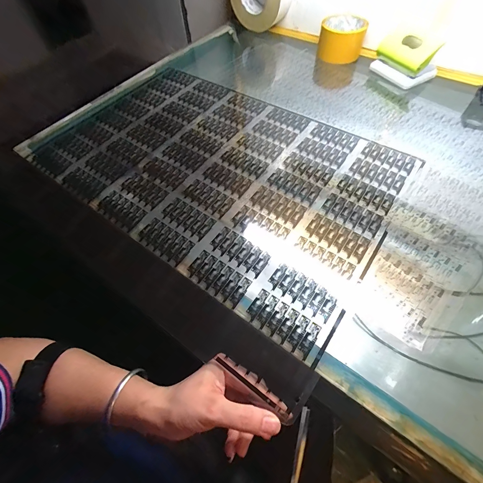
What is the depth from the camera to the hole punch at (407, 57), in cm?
49.2
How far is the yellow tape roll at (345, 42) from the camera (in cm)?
54.8
